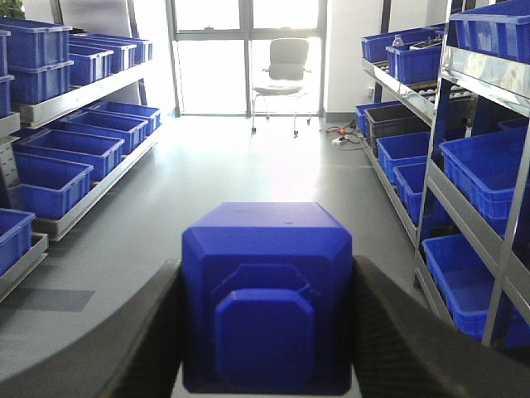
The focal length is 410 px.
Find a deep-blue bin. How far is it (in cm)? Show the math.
Pixel: (267, 265)
Opposite edges: (185, 298), (346, 298)
Size in pixels = 346 - 185 = 161 px
Actual size: about 4.1 cm
Distance = focal length * actual size / size in pixels = 410 * 4.1 / 161 = 10.4 cm
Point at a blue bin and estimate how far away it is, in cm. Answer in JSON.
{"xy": [43, 199], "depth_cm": 194.2}
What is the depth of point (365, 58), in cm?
307.7
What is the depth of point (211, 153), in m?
3.587
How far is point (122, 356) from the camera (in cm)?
7.0
